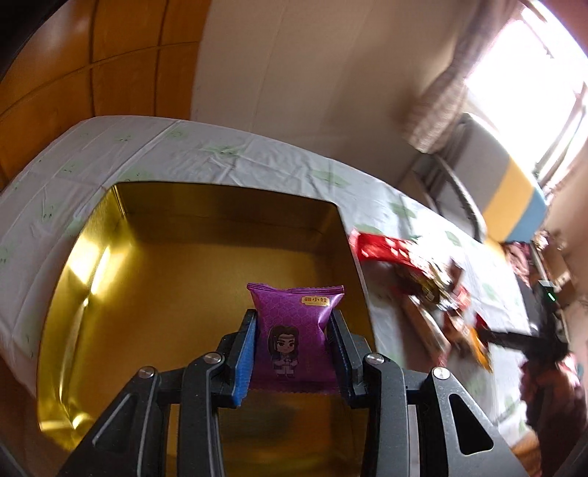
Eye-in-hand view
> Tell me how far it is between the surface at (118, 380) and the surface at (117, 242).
about 0.154m
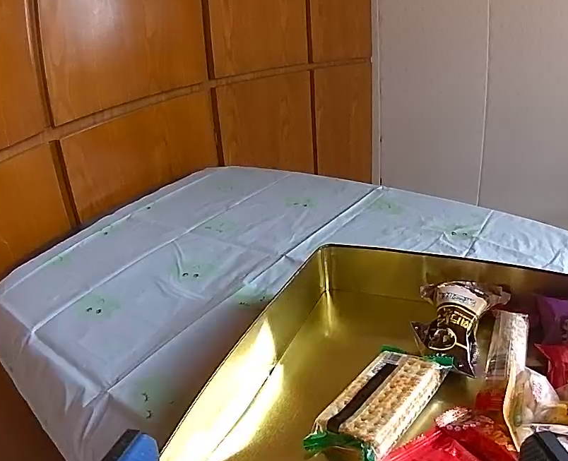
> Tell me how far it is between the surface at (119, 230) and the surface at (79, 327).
about 0.244m
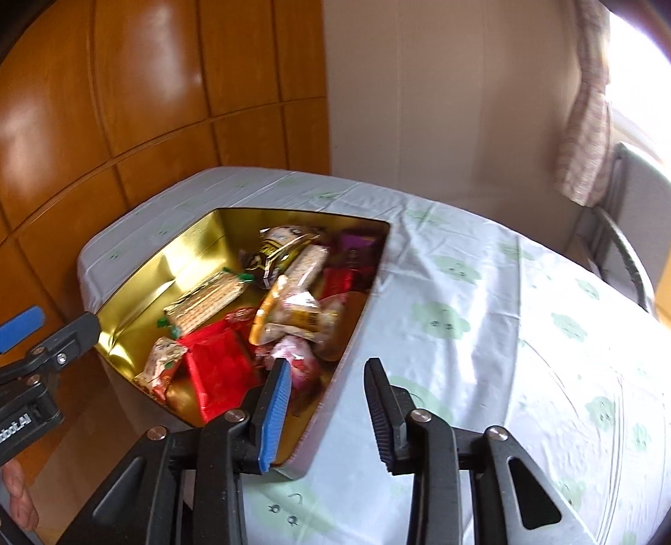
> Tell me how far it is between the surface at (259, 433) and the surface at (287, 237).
about 0.272m
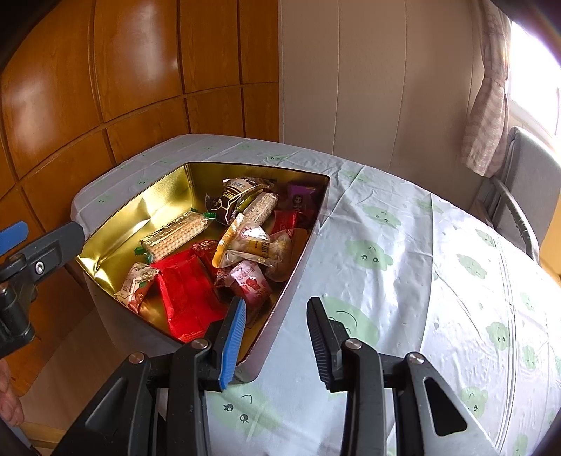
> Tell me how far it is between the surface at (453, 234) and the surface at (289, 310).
about 0.312m
